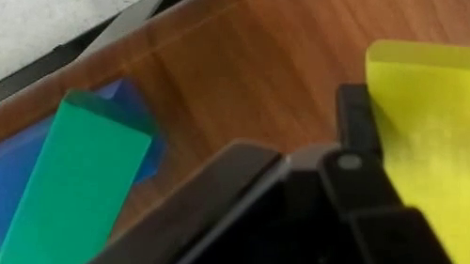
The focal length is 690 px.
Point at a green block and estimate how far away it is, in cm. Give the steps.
Position in the image: (91, 156)
Opposite edges: (30, 178), (116, 216)
Span in pixels = √((116 − 30)² + (216 − 178)²) = 94 px
Physical span ≈ 2.6 cm
Distance from the camera = focal length × physical span / span in pixels = 690 × 2.6 / 94 = 19.1 cm
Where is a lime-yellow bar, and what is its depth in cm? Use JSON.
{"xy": [430, 81], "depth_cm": 15.5}
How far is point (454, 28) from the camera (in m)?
0.248
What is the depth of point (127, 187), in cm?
19.7
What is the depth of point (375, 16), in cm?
24.4
